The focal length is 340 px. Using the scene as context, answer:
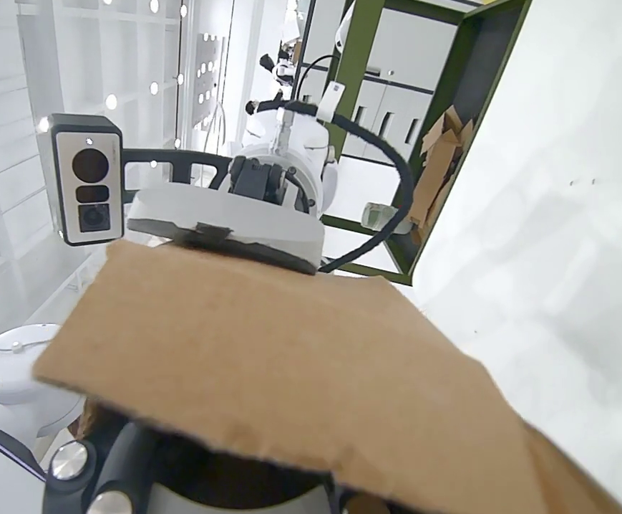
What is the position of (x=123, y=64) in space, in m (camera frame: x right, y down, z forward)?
(-2.793, -2.885, 4.822)

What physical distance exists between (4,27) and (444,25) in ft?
14.77

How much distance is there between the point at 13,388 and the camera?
12.85 inches

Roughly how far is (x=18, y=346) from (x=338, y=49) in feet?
3.18

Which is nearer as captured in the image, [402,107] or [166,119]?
[402,107]

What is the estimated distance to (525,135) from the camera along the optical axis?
39.9cm

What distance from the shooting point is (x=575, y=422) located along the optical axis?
26.5 centimetres

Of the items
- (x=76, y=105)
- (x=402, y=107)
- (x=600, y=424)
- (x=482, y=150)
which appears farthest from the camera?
(x=76, y=105)

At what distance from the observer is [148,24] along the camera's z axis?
5.13 metres

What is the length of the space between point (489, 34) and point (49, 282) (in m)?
5.37

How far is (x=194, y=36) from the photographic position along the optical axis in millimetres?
5990

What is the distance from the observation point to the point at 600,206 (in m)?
0.29

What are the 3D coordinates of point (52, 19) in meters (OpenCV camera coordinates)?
(-2.899, -2.727, 3.471)

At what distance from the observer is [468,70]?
994 millimetres

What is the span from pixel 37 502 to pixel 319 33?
1.71m

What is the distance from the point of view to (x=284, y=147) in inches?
8.92

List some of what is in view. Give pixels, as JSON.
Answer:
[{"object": "carton", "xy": [271, 378]}]

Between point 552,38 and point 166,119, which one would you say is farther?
point 166,119
